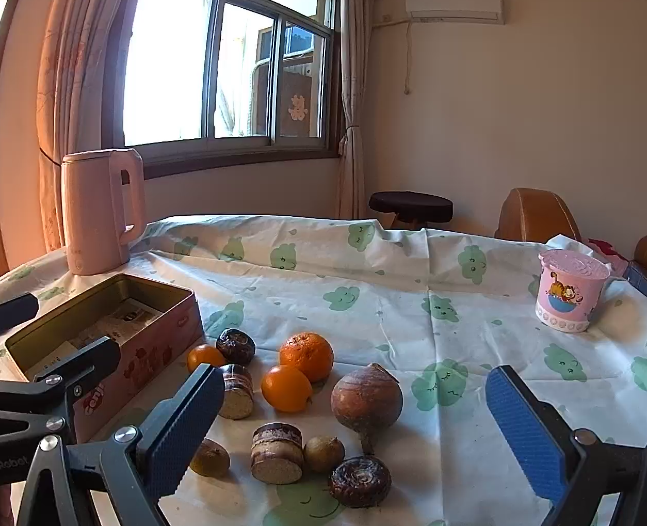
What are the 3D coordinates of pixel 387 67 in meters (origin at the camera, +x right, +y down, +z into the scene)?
(0.498, -1.663, 2.283)

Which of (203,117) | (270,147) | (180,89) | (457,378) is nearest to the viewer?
(457,378)

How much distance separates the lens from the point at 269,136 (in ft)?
6.222

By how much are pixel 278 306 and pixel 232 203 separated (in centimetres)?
140.7

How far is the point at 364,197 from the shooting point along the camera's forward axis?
252.3 cm

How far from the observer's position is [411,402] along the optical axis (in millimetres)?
228

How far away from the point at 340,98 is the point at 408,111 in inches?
22.28

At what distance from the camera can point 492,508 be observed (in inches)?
5.06

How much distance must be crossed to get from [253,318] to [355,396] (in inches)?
7.36

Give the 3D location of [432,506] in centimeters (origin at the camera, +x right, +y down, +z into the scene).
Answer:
(6.1, 14.5, 13.9)

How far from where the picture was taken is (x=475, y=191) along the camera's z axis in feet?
7.308

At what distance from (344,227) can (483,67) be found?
2.320m

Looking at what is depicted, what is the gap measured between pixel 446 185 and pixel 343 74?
1.200m

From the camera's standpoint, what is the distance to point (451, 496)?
0.144m

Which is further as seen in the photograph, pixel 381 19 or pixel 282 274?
pixel 381 19

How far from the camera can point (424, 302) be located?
0.387 m

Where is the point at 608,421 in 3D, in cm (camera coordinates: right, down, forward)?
(24.6, 13.8, 16.4)

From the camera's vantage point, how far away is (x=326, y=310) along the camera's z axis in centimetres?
37.0

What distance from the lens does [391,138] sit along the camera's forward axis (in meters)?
2.465

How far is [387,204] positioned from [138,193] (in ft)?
5.936

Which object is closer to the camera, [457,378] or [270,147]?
[457,378]

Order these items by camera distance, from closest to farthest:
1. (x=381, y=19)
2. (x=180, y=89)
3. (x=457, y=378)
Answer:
(x=457, y=378) → (x=180, y=89) → (x=381, y=19)

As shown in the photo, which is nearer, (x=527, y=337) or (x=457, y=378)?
(x=457, y=378)
